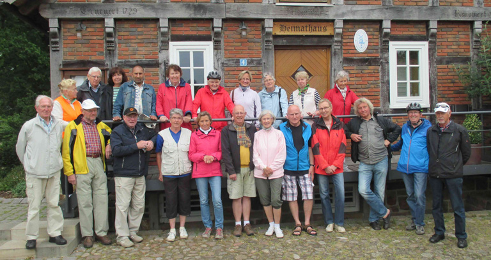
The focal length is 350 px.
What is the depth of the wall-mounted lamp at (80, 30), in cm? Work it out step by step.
Endpoints: (80, 21), (80, 38)
Real span ≈ 31.3 cm
Span in the image = 38 − 21 = 17 px
Depth = focal length × real span ÷ span in the image = 350 × 31.3 ÷ 17 = 644.4 cm
